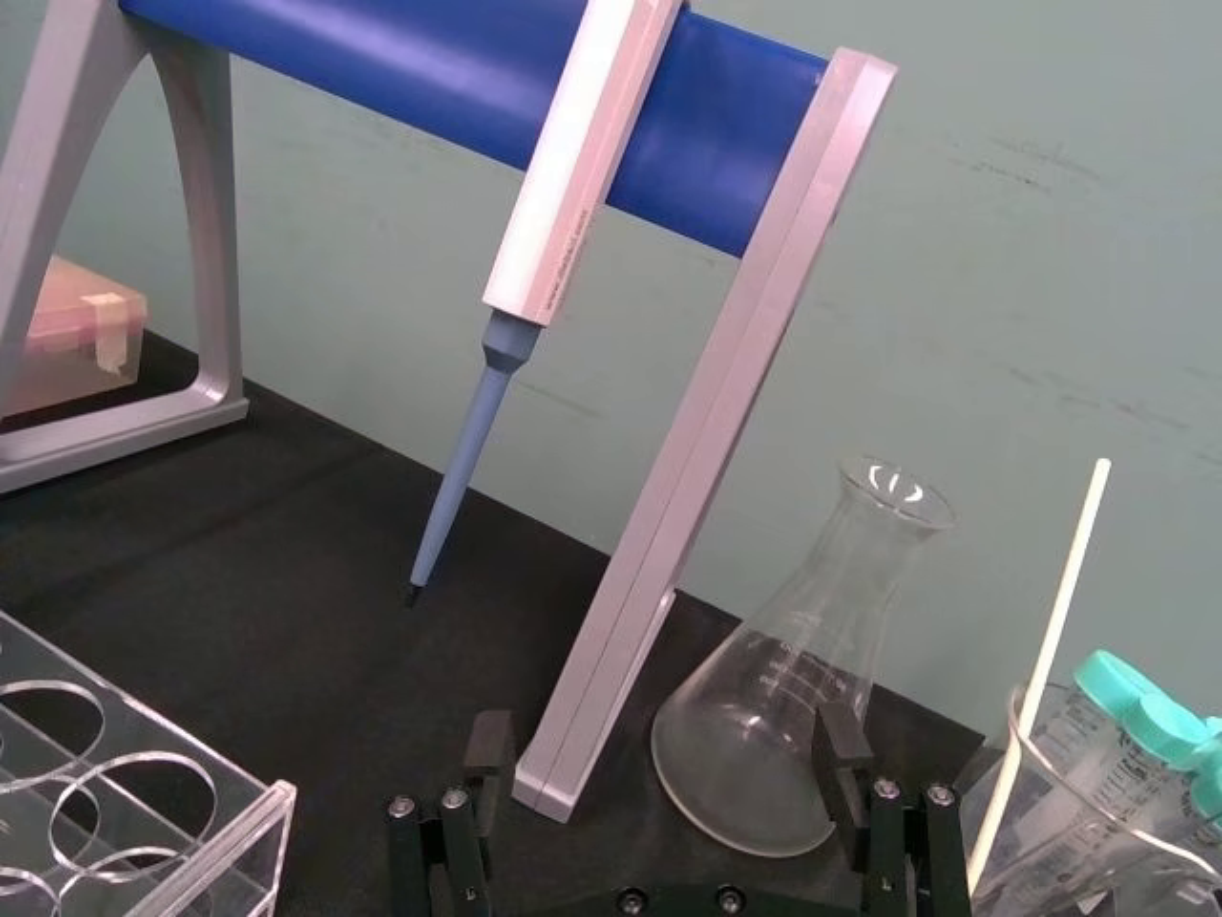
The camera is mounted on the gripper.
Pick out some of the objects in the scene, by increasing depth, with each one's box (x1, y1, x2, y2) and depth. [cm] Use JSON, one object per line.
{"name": "pipette", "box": [407, 0, 682, 606], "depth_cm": 21.9}
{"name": "glass beaker", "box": [972, 686, 1222, 917], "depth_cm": 24.7}
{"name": "glass beaker", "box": [651, 457, 953, 858], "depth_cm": 27.9}

